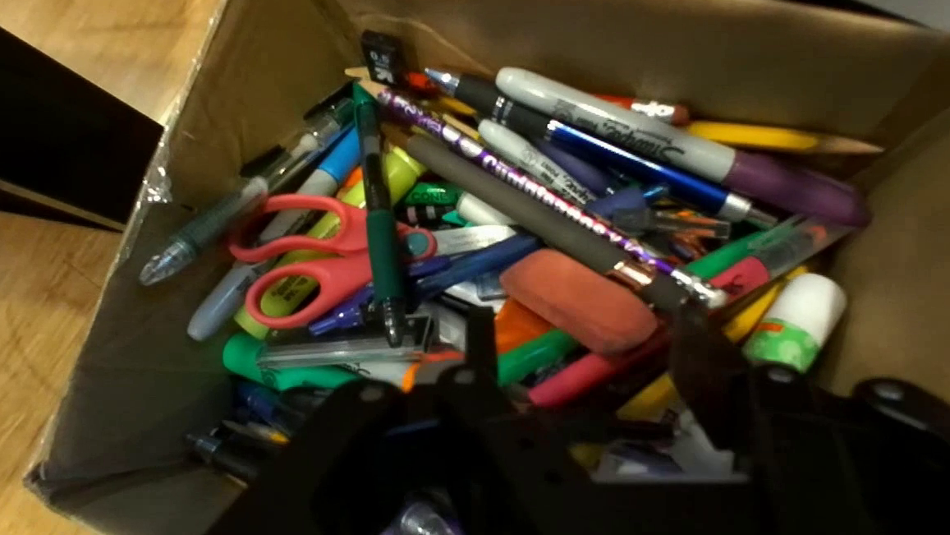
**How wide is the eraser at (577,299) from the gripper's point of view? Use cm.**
2.2 cm

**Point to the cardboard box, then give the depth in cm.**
(117,366), 20.7 cm

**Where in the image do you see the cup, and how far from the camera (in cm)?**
I don't see any cup in this image.

